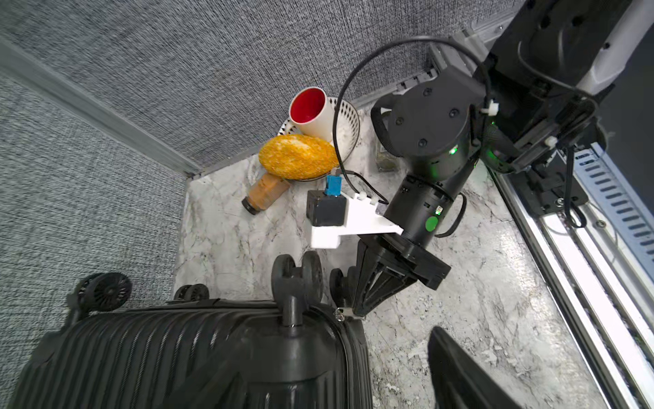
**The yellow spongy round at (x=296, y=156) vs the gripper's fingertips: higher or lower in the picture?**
Higher.

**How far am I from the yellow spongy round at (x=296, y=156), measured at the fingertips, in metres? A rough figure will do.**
About 0.37 m.

